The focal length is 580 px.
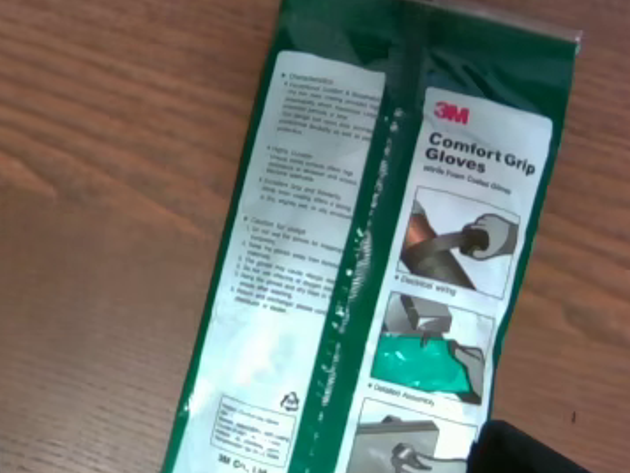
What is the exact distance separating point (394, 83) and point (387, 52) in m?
0.017

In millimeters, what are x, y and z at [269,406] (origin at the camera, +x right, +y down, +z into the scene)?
(-20, 73, 246)

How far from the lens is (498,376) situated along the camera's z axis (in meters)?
0.273

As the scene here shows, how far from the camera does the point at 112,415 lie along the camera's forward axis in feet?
0.827

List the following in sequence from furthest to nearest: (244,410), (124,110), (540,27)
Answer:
(540,27) → (124,110) → (244,410)

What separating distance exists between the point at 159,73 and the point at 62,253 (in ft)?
0.321

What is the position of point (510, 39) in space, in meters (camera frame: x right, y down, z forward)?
(0.090, -0.092, 0.286)

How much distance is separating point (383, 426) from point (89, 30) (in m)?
0.229

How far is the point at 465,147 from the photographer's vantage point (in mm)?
266

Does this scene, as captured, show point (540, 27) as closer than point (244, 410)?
No

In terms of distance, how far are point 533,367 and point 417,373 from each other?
58 millimetres

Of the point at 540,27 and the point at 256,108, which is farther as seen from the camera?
the point at 540,27

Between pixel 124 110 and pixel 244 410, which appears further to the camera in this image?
pixel 124 110

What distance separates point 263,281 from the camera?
252 millimetres

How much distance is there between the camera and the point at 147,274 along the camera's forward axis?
0.260 metres

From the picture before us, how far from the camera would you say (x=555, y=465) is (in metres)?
0.081

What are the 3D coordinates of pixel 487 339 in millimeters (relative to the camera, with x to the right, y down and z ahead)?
(73, 45, 261)

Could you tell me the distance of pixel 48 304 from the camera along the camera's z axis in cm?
25.3

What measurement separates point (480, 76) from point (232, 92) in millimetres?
115

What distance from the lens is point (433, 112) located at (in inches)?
10.54

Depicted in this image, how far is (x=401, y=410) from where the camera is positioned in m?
0.252

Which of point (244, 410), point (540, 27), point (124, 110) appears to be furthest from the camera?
point (540, 27)

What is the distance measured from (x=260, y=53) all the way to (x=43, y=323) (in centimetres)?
16.4
